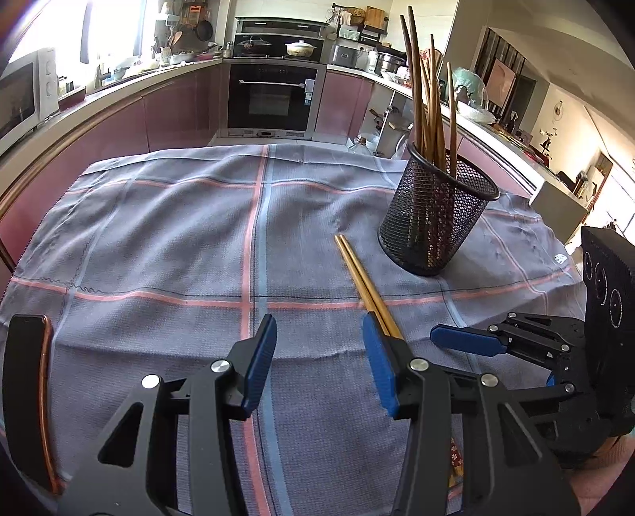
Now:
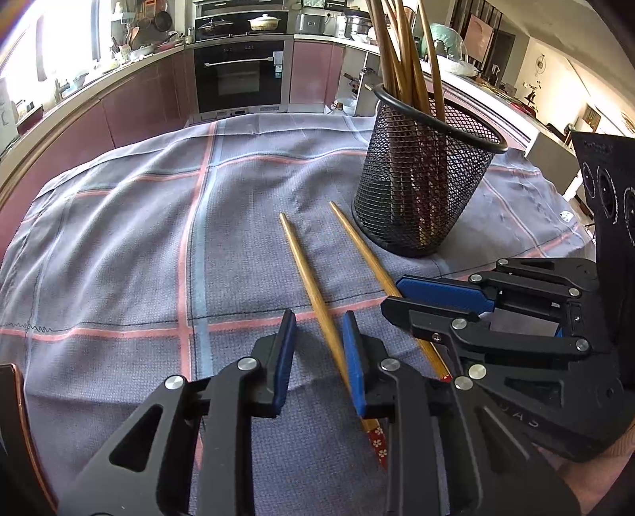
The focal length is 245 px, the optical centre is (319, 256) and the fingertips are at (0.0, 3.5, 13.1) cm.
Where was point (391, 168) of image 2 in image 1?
[413, 206]
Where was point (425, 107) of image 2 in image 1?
[442, 162]
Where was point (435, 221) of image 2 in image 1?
[441, 248]
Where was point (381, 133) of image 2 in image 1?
[408, 179]
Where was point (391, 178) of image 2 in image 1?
[412, 213]
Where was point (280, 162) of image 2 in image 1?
[323, 190]
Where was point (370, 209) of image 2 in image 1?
[393, 235]
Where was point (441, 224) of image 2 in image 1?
[445, 251]
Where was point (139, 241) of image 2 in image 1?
[205, 232]
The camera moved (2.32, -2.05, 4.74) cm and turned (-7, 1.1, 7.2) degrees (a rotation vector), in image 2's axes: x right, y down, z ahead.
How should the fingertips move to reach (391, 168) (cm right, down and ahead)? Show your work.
Same point in image 1: (413, 206)
Lens distortion: too large to triangulate
Depth ~ 12.9 cm
Right of the camera ~ 4.1 cm
Down from the camera ~ -5.0 cm
From the fingertips = (right, down, depth) - fingertips = (4.1, -5.0, 12.9) - (0.0, 3.5, 13.1) = (4.1, -8.5, -0.2) cm
Between the fingers? no
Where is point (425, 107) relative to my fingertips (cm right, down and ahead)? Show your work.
Same point in image 1: (442, 162)
Lens distortion: too large to triangulate
Depth ~ 13.2 cm
Right of the camera ~ 7.2 cm
Down from the camera ~ -10.2 cm
From the fingertips = (right, down, depth) - fingertips = (7.2, -10.2, 13.2) - (0.0, 3.5, 13.1) = (7.2, -13.7, 0.1) cm
Between the fingers? no
